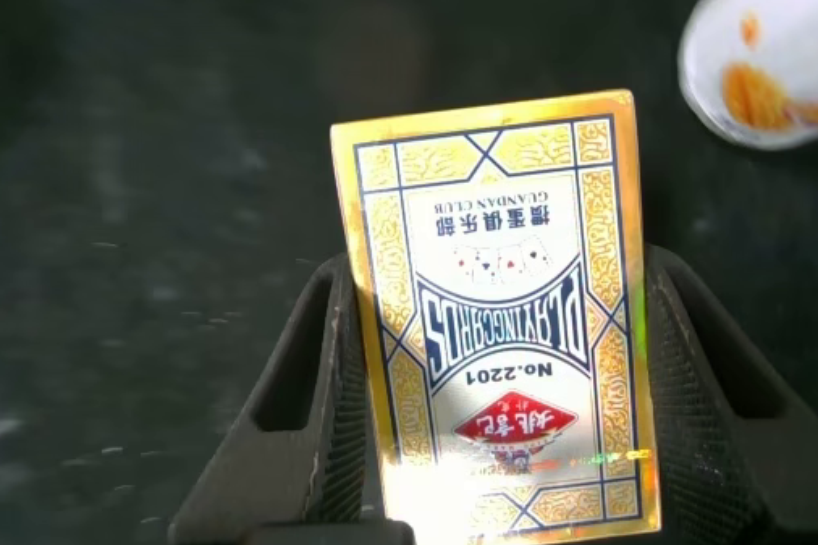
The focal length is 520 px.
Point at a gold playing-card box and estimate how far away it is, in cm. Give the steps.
Position in the image: (490, 190)
Edge pixels: (480, 106), (533, 543)
Size in pixels = √((533 − 480)² + (543 − 106)²) = 440 px
True size ≈ 9.8 cm
Depth = focal length × true size ÷ size in pixels = 520 × 9.8 ÷ 440 = 11.6 cm
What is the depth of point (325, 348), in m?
0.10
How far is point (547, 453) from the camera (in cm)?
11.7
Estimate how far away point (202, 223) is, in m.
0.16
